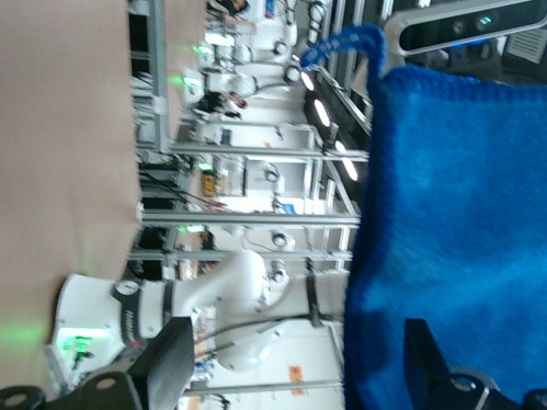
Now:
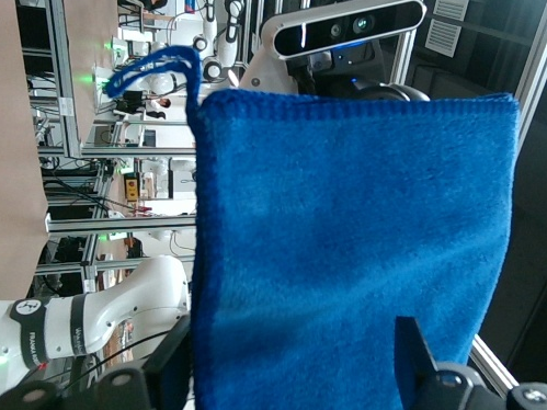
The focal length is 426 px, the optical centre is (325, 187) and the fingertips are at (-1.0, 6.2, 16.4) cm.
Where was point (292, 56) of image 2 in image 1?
[413, 53]
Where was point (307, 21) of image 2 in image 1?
[432, 18]
